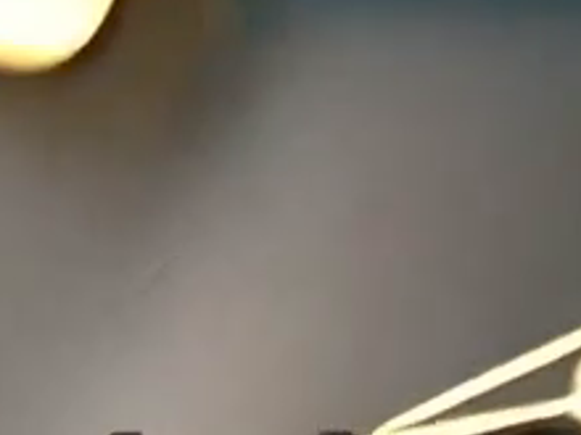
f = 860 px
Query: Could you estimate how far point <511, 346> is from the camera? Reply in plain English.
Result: The distance between the lens and point <511, 346> is 316 millimetres.
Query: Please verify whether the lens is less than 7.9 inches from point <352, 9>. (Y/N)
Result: N
